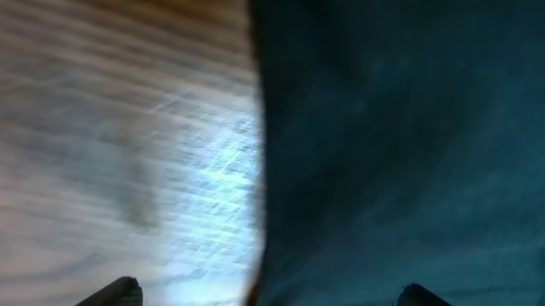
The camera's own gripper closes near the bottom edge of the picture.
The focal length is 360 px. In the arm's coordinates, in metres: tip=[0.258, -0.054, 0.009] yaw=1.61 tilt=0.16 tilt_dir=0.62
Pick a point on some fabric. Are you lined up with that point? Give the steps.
Fabric: at (442, 75)
Going straight down, the gripper lands at: (263, 241)
Offset right in the picture ≈ 0.043 m
Offset up in the picture ≈ 0.053 m
Picture right, in the arm's axes = (cos(yaw), sin(yaw)) = (cos(1.61), sin(1.61)) = (-0.039, 0.999)
Picture up, in the arm's axes = (-sin(yaw), cos(yaw)) = (-0.999, -0.039)
Move = offset right × picture right + offset up × picture up = 0.043 × (-0.039, 0.999) + 0.053 × (-0.999, -0.039) = (-0.055, 0.041) m
Goal = tip + move = (0.258, -0.054) + (-0.055, 0.041) = (0.203, -0.013) m
Distance to move = √((-0.055)² + 0.041²) = 0.069 m
Lined up (within 0.02 m)? 0.069 ≥ 0.02, so no
